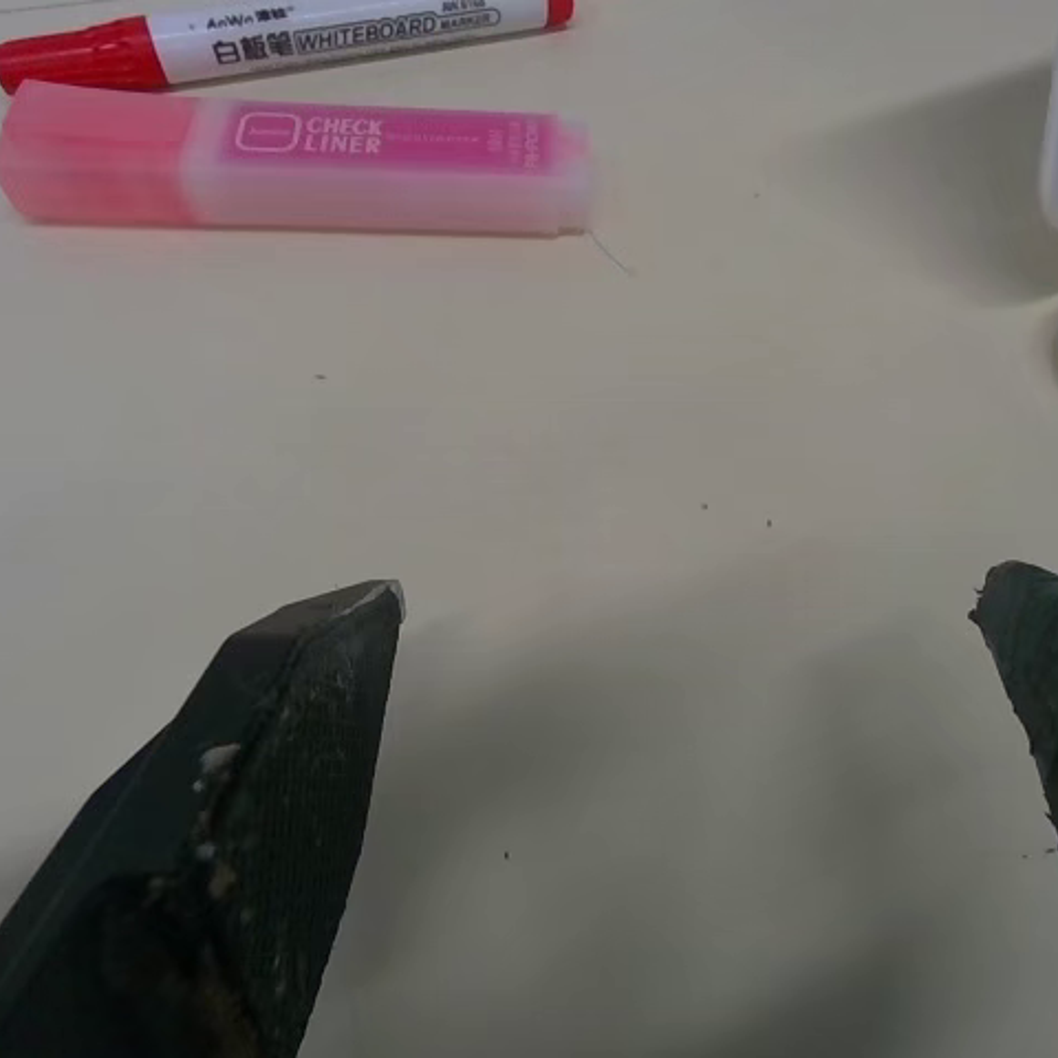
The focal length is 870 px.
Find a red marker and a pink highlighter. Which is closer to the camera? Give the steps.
Red marker: pixel (146, 54), depth ≈ 17.4 cm
Pink highlighter: pixel (87, 155), depth ≈ 15.2 cm
Comparison: 15.2 < 17.4
Closer to the camera: pink highlighter
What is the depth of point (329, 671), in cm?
8.0
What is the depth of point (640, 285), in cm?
16.5
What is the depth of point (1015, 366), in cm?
16.4
